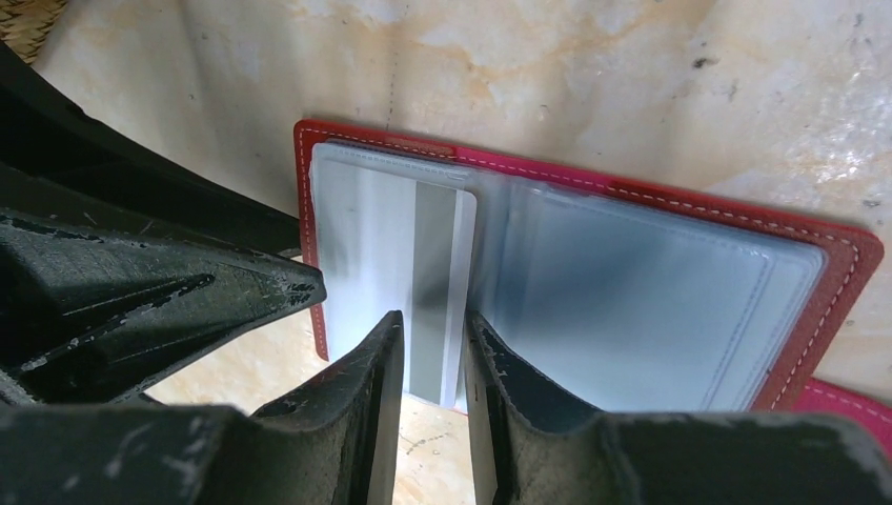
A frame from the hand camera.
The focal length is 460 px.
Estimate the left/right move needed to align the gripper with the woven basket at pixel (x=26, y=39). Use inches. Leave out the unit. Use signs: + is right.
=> -6.6
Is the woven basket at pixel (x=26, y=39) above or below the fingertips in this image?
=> above
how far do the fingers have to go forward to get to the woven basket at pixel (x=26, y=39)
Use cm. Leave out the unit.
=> 10.8
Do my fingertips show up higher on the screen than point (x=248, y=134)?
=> no
